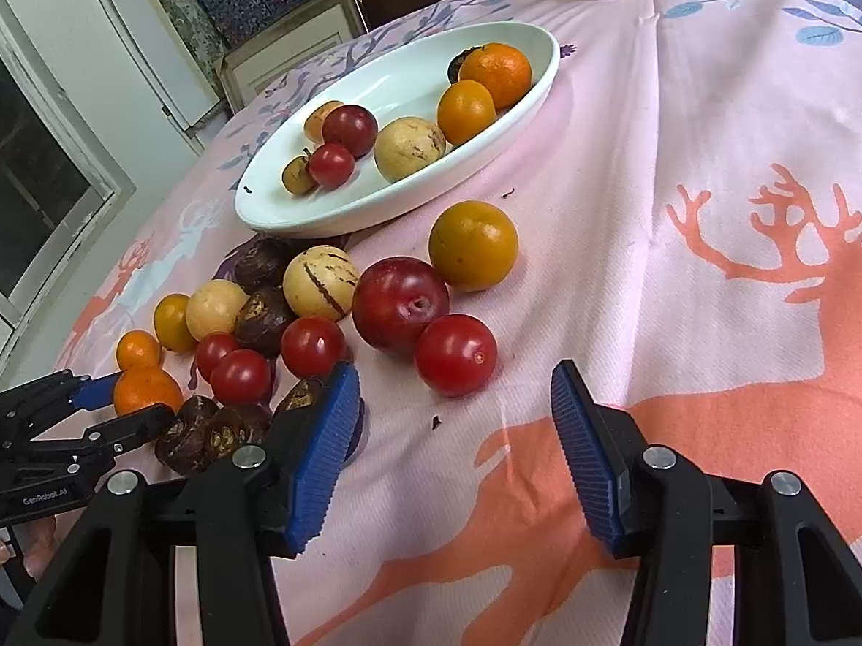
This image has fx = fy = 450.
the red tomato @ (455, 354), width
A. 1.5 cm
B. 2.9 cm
B
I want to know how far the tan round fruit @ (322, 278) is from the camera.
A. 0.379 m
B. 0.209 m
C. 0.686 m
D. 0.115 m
B
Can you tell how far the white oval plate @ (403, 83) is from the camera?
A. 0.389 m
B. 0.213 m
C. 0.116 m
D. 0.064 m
A
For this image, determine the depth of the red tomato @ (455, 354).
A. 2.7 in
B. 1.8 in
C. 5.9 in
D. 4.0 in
C
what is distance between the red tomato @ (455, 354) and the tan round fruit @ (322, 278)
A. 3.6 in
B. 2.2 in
A
